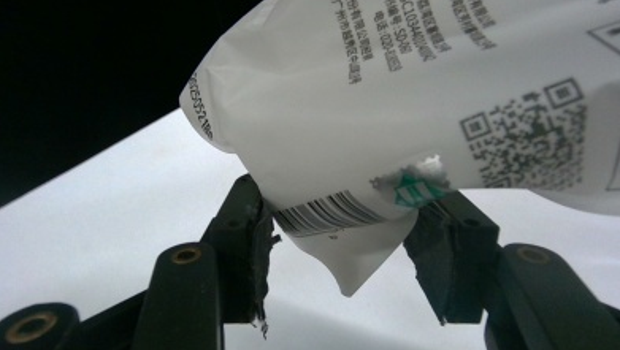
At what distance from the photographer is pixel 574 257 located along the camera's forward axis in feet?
0.555

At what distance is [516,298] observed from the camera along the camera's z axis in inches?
2.36

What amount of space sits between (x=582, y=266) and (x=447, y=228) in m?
0.138

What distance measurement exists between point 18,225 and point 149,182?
0.362 ft

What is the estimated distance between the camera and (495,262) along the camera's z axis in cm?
7.1

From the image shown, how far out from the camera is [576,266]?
0.541ft

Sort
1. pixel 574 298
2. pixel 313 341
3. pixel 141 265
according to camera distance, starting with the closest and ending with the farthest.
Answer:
1. pixel 574 298
2. pixel 313 341
3. pixel 141 265

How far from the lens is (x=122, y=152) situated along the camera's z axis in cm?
38.0

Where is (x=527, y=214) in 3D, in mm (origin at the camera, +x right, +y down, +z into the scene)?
(125, 23, 198)

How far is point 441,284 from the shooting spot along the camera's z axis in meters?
0.080

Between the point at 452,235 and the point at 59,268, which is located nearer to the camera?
the point at 452,235

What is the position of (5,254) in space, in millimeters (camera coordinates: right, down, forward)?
(-231, 60, 259)

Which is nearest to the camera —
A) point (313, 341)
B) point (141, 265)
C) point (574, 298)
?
point (574, 298)

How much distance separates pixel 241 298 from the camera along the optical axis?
0.251 ft

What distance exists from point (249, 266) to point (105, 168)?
0.344m

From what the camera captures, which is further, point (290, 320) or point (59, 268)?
point (59, 268)

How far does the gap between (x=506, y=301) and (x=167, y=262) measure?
66 mm

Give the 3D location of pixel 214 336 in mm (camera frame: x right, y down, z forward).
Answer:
(-14, 24, 51)

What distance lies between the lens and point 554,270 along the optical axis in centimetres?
6.3

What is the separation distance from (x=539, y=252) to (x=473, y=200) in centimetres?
16.0

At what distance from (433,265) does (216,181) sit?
0.237 metres

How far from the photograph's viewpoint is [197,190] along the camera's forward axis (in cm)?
28.6

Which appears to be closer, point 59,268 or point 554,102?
point 554,102
